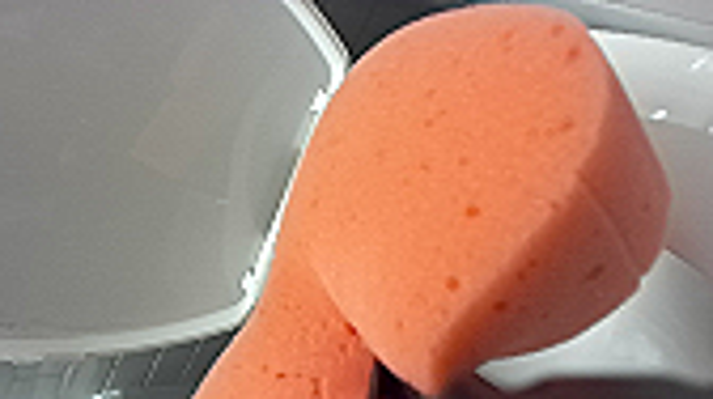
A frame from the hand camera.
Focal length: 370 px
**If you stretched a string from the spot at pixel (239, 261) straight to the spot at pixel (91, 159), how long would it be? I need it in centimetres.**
15.2 centimetres

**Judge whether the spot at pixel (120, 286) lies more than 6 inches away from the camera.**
Yep

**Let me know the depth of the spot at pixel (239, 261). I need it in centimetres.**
36.2 centimetres

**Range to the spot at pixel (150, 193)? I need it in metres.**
0.301 metres

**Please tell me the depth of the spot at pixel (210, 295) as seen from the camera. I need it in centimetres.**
36.1 centimetres

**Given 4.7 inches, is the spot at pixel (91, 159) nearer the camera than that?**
Nope

